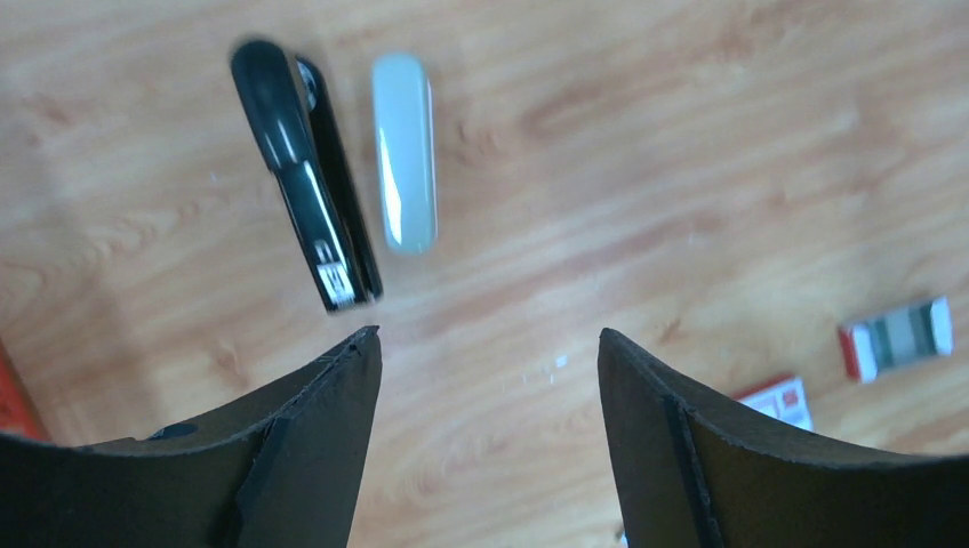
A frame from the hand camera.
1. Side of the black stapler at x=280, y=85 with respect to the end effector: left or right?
left
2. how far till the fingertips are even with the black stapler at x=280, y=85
139 millimetres
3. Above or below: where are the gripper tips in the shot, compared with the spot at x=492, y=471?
above
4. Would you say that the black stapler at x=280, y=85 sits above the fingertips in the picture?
yes
